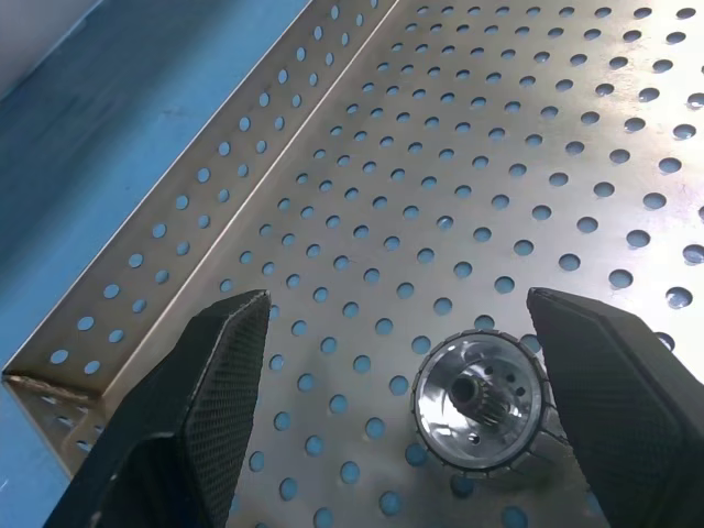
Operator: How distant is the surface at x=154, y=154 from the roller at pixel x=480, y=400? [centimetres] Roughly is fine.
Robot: 23
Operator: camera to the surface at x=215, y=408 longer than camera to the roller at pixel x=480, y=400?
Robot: No.
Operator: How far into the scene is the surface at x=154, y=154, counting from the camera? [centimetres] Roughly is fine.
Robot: 25
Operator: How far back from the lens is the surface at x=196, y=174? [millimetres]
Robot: 182
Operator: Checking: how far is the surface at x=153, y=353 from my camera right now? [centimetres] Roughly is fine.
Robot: 18
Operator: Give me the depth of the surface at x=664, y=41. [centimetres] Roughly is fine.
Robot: 16
